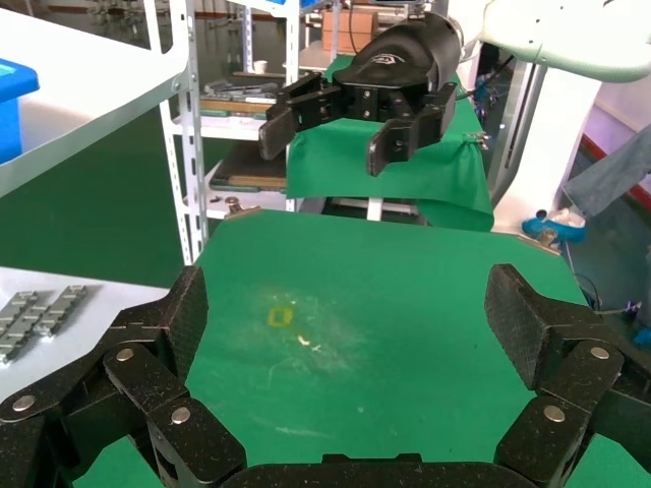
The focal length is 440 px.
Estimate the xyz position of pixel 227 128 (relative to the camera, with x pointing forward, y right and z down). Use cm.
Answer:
(139.8, -31.1, -36.5)

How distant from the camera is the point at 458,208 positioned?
49.57 inches

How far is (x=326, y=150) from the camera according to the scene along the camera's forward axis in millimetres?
1227

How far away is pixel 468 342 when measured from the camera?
22.49 inches

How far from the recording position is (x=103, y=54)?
54.8 centimetres

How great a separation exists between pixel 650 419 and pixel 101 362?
127mm

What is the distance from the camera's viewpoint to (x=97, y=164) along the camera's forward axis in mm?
2479

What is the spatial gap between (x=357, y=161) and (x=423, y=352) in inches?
31.05

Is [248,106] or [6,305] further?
[248,106]

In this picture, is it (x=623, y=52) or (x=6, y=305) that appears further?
(x=6, y=305)

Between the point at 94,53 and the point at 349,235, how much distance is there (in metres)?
0.453

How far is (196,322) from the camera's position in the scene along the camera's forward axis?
14.1cm

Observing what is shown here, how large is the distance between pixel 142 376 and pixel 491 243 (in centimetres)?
74.8

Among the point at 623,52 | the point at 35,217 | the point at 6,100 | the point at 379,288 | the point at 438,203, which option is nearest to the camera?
the point at 6,100

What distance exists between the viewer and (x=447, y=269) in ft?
2.279

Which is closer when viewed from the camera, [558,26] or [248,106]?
[558,26]

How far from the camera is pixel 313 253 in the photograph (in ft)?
2.314

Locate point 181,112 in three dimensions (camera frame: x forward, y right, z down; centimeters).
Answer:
(61.0, -20.0, -18.3)

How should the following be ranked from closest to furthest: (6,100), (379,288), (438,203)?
(6,100) → (379,288) → (438,203)

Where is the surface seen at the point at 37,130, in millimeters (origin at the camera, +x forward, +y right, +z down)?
(393, -262, -103)

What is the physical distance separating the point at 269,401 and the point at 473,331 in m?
0.285

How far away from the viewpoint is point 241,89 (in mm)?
1553

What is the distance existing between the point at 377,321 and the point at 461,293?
0.480ft
